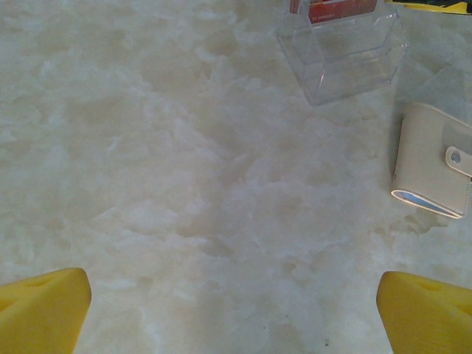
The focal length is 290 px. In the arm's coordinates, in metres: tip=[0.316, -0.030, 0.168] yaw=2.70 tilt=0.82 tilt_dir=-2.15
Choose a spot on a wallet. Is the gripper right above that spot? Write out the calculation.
Wallet: at (433, 169)
Spot straight below the gripper: (203, 286)
Gap right in the image ≈ 0.216 m
Gap up in the image ≈ 0.108 m
Image right, in the arm's axes = (cos(yaw), sin(yaw)) = (cos(2.70), sin(2.70)) = (-0.904, 0.427)
Image up, in the arm's axes = (-sin(yaw), cos(yaw)) = (-0.427, -0.904)
Move = gap right × image right + gap up × image up = 0.216 × (-0.904, 0.427) + 0.108 × (-0.427, -0.904) = (-0.241, -0.005) m
New position = tip + move = (0.316, -0.030) + (-0.241, -0.005) = (0.075, -0.035) m
Distance to move = √((-0.241)² + (-0.005)²) = 0.241 m
Lined up (within 0.02 m)? 0.241 ≥ 0.02, so no
